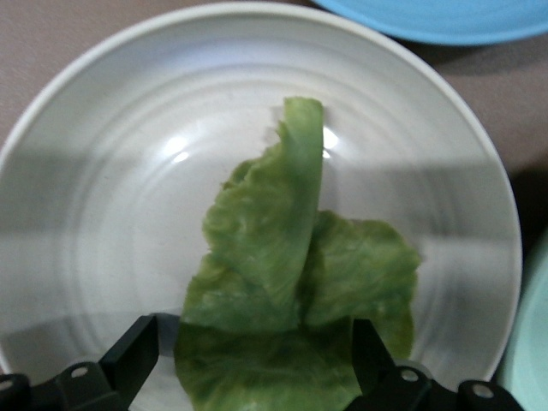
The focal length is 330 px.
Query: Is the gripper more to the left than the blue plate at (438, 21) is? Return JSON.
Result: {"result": true}
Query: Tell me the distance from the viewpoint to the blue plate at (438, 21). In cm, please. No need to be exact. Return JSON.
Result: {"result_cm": 12}
